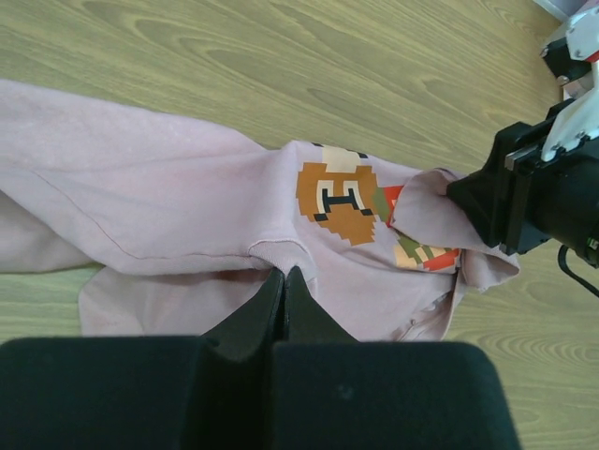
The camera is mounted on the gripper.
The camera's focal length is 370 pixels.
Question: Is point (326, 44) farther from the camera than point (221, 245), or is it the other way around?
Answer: Point (326, 44).

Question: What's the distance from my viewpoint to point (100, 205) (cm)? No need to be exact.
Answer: About 23 centimeters.

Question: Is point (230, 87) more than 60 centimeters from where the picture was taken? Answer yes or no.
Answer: No.

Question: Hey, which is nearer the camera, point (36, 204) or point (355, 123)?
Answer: Point (36, 204).

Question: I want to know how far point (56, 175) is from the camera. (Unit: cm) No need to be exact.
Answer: About 23 centimeters.

